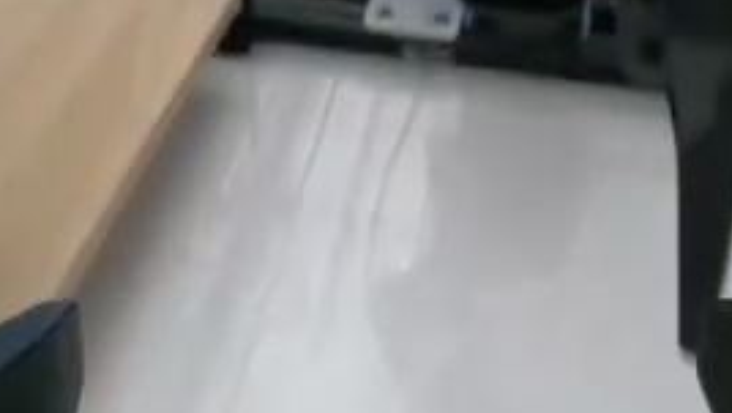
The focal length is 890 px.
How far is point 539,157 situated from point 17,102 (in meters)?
0.231

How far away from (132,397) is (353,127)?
17.3 cm

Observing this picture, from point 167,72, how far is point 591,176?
7.61 inches

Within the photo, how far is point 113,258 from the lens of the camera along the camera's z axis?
36.4 cm

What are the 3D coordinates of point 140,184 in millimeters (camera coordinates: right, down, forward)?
(-102, -10, 395)

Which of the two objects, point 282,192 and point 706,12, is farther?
point 282,192

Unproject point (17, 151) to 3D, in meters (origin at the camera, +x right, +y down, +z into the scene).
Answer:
(-0.137, -0.021, 0.338)

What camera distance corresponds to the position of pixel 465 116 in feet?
1.424

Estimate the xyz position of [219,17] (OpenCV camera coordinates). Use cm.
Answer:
(-6.9, -8.9, 41.2)

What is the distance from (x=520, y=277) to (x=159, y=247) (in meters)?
0.149

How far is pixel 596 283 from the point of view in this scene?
36.1cm

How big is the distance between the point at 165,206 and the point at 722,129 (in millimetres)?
254

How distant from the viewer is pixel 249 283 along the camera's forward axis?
35.6 cm

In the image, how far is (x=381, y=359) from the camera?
33.2 centimetres

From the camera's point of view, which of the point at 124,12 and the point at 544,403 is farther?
the point at 124,12

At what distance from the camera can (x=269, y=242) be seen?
0.373 metres

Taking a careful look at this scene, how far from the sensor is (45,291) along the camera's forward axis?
0.950 ft

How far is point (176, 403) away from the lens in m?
0.315

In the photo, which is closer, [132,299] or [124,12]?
[132,299]

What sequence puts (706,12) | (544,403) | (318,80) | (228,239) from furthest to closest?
(318,80) > (228,239) > (544,403) > (706,12)

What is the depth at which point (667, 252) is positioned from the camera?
37.4 centimetres

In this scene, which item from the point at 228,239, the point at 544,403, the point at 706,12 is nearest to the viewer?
the point at 706,12

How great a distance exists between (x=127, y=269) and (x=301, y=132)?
11.1cm
